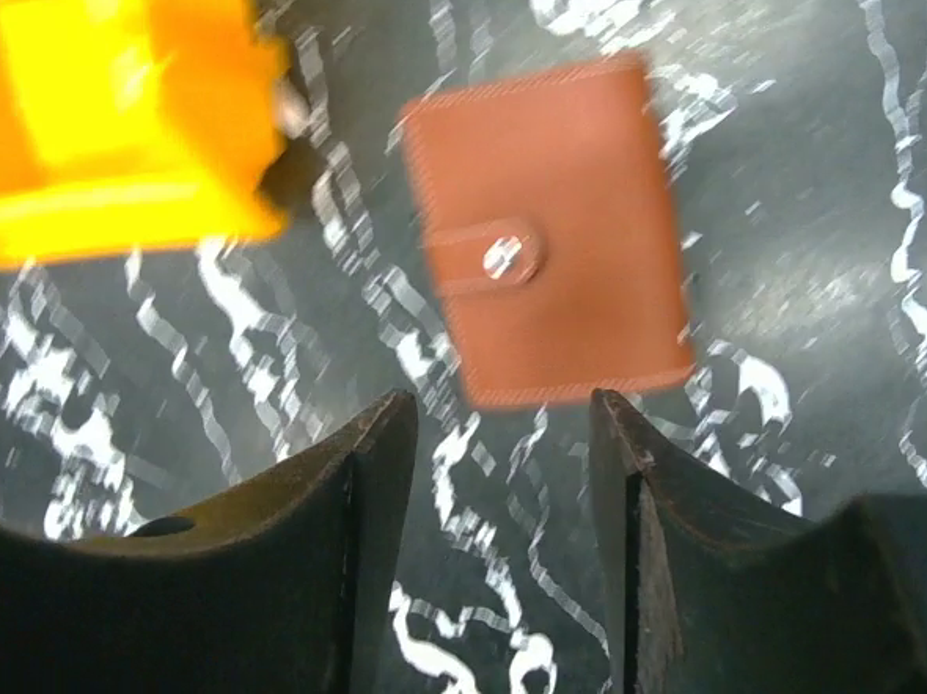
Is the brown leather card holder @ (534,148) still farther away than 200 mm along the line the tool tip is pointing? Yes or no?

No

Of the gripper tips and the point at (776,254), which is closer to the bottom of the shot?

The gripper tips

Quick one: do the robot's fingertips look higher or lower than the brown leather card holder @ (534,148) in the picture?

Lower

